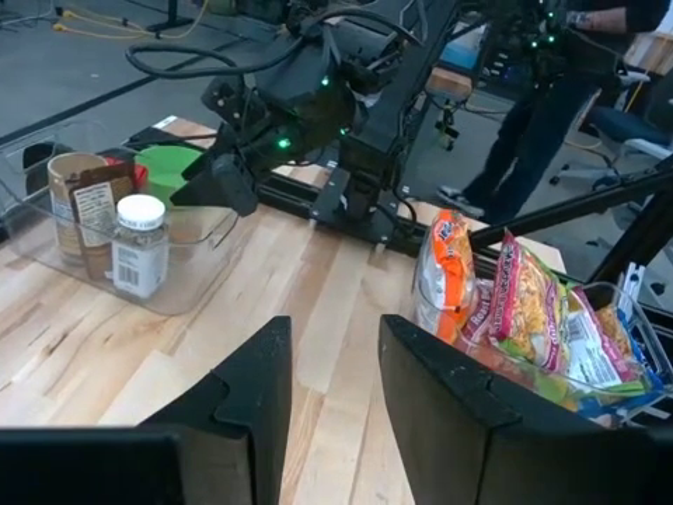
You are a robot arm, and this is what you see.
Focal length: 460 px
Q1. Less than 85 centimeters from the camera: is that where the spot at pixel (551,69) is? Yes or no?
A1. No

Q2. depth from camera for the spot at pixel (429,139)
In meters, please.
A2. 3.433

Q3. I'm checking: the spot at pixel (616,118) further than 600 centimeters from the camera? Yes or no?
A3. No

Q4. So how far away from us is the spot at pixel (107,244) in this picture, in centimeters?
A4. 45.8

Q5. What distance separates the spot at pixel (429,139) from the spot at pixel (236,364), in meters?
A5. 3.533

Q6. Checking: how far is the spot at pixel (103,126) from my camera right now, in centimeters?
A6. 245.3

